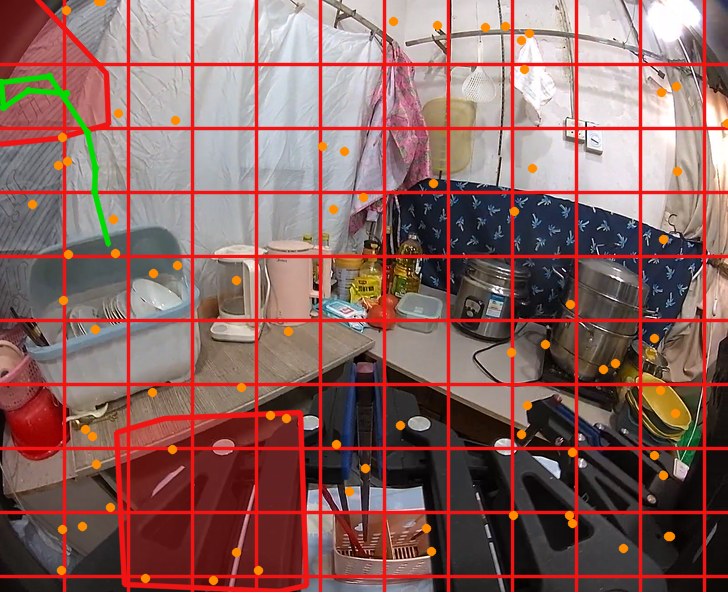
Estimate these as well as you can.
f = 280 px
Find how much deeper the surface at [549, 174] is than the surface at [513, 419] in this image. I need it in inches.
14.2

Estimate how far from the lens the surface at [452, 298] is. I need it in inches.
49.1

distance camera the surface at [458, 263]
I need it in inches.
47.5

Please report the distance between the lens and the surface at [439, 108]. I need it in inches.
43.7

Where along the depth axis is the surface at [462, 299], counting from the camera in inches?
35.5

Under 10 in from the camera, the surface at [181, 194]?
no

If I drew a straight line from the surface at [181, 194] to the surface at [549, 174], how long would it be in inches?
51.6

